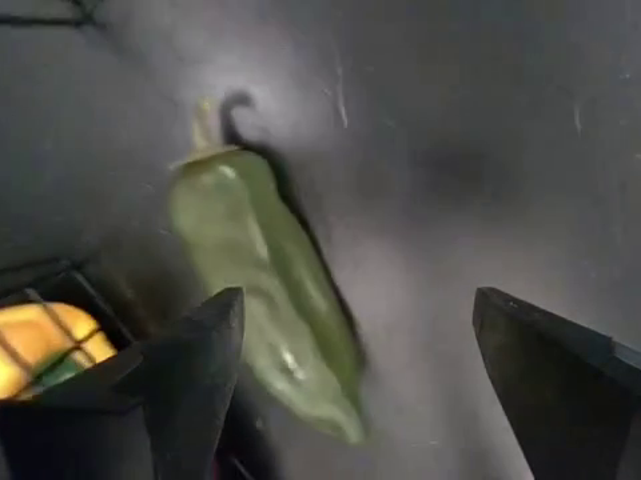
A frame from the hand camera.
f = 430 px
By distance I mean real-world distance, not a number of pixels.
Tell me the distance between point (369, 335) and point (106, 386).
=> 146 mm or so.
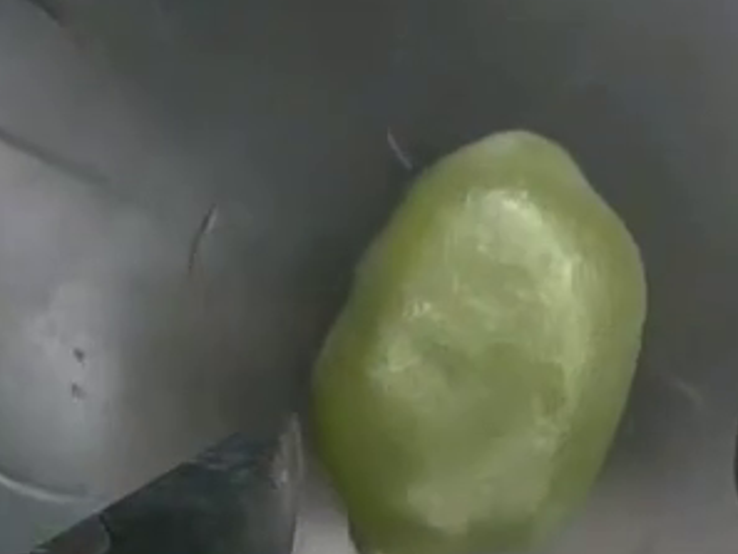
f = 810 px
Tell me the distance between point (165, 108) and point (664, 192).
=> 108 mm or so.
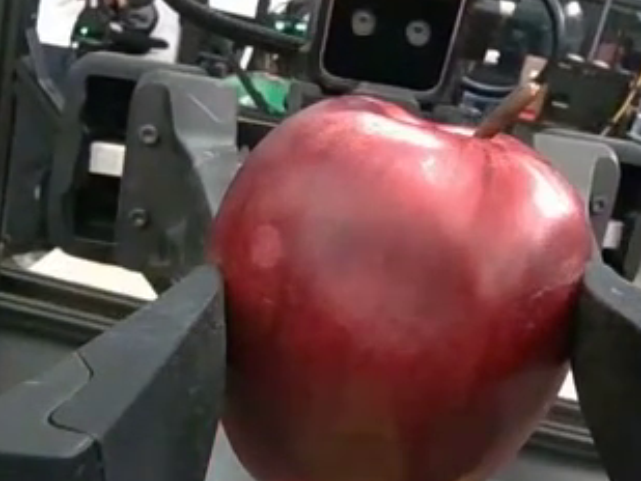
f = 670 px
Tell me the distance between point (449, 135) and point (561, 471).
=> 566 mm or so.
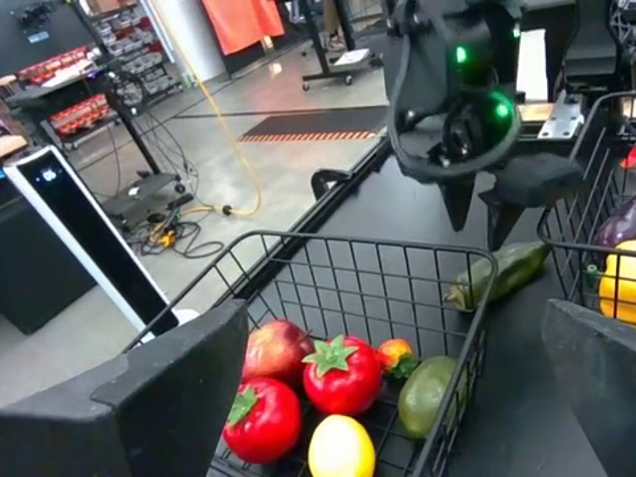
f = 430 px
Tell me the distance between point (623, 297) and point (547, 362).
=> 86 mm or so.
